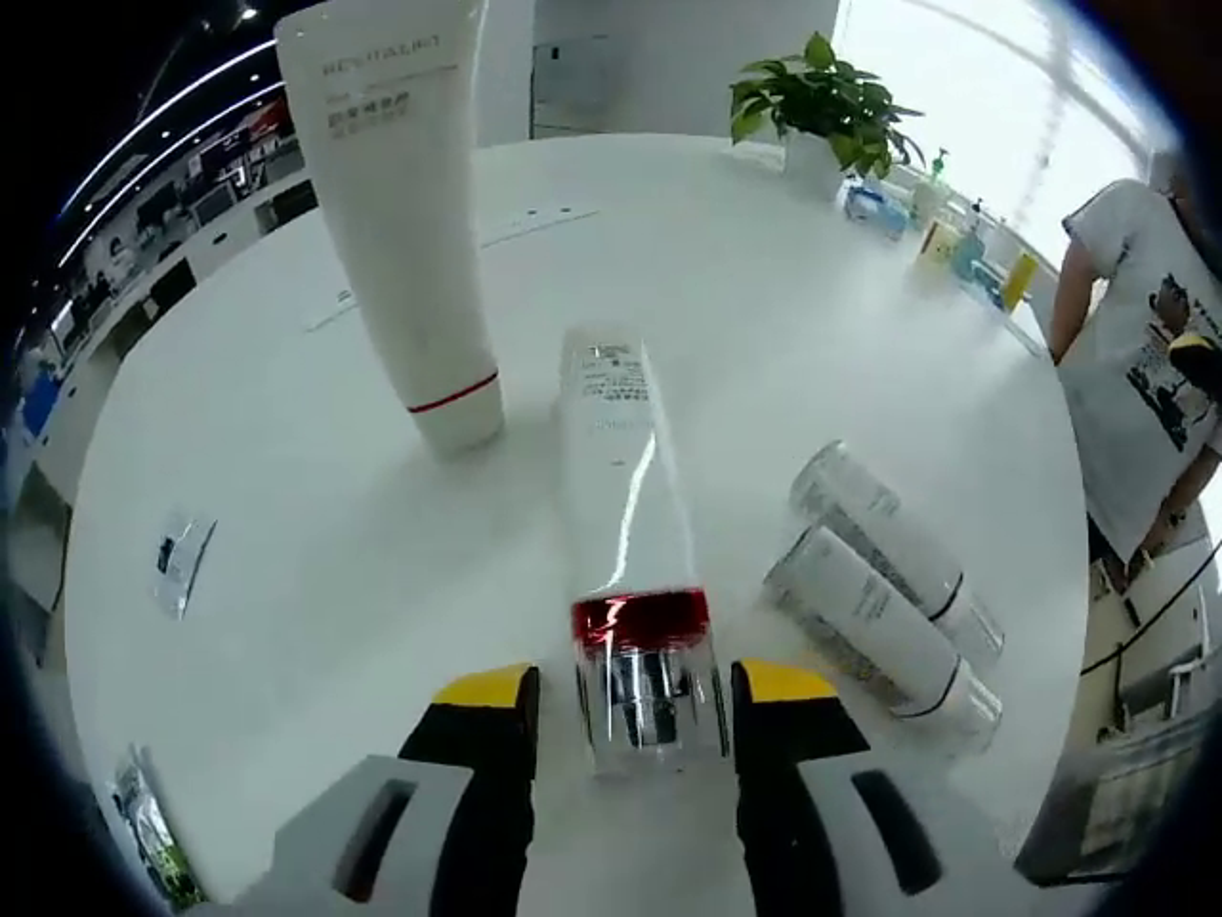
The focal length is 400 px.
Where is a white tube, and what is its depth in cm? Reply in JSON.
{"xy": [642, 640], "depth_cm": 10.0}
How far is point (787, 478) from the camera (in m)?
0.17
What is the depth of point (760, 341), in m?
0.23
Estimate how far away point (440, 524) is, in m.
0.15
